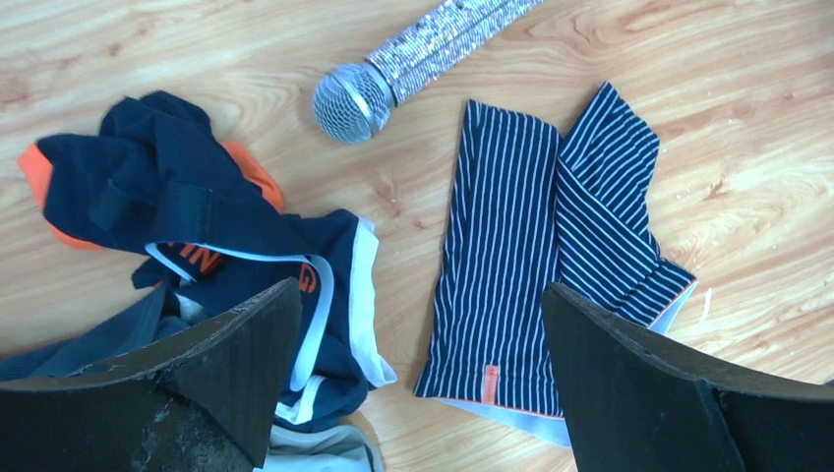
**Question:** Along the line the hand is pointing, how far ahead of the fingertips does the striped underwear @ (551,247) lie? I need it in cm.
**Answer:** 12.1 centimetres ahead.

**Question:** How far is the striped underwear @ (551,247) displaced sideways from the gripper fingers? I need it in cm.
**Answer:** 9.8 centimetres right, roughly.

